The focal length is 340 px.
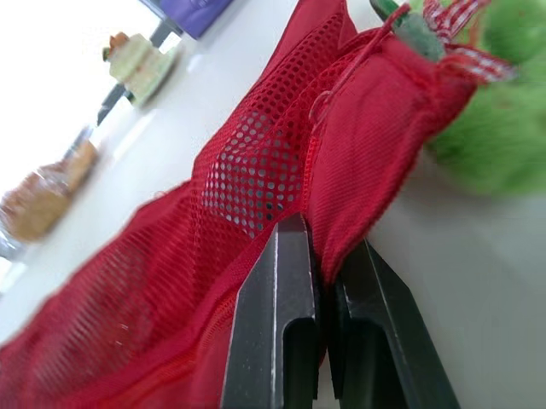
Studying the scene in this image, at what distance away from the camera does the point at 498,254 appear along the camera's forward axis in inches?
3.21

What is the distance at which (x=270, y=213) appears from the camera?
0.421 feet

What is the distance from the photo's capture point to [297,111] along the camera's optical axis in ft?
0.427

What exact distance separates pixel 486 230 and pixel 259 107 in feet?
0.307

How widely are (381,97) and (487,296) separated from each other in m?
0.055

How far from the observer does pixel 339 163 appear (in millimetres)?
70

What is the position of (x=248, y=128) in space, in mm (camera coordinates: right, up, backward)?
(-10, 31, -137)

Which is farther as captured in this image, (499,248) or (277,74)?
(277,74)

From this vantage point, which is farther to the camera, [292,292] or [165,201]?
[165,201]

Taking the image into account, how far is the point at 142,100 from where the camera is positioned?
18.83 inches

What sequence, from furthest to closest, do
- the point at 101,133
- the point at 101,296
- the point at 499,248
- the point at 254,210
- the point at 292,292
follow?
the point at 101,133 → the point at 101,296 → the point at 254,210 → the point at 499,248 → the point at 292,292

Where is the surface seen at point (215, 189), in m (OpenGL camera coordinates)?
(-0.024, 0.005, -0.139)

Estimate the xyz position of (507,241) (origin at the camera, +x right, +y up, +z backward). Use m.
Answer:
(0.058, -0.010, -0.081)

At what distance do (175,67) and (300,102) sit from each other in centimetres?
39.8

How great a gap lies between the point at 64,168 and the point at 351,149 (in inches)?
23.48

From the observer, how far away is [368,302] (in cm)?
6.0

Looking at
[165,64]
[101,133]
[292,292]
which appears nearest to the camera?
[292,292]

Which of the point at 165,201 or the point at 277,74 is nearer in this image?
the point at 277,74

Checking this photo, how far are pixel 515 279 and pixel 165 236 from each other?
0.158 m

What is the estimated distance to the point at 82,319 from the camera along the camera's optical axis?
186mm

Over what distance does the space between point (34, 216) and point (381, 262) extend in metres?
0.609

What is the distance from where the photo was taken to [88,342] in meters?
0.175

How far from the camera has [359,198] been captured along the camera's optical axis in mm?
64
